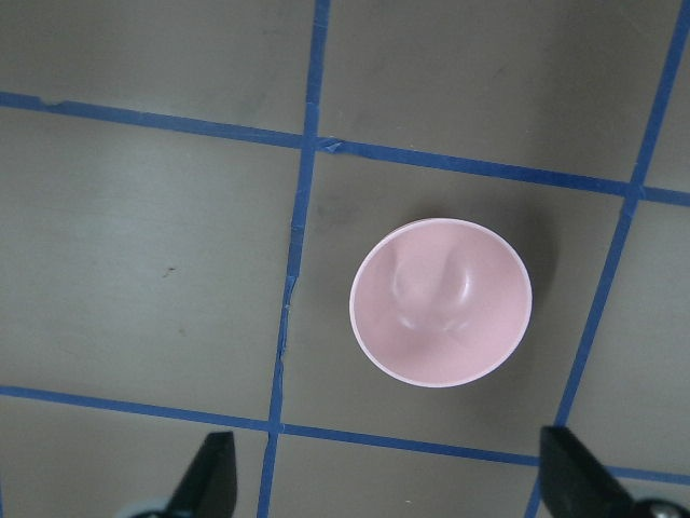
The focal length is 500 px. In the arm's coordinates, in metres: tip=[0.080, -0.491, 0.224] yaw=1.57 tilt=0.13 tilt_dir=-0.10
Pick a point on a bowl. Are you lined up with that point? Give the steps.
Bowl: pixel (442, 291)
Going straight down, the gripper lands at: (369, 278)
Gap right in the picture ≈ 0.055 m
Gap up in the picture ≈ -0.019 m
Picture right, in the arm's axes = (cos(yaw), sin(yaw)) = (cos(1.57), sin(1.57)) = (0.001, 1.000)
Picture up, in the arm's axes = (-sin(yaw), cos(yaw)) = (-1.000, 0.001)
Move = gap right * picture right + gap up * picture up = 0.055 * (0.001, 1.000) + (-0.019) * (-1.000, 0.001) = (0.019, 0.055) m
New position = tip + move = (0.080, -0.491) + (0.019, 0.055) = (0.099, -0.436) m
Distance to move = sqrt(0.019^2 + 0.055^2) = 0.058 m
Lined up (within 0.02 m)? 0.058 >= 0.02, so no
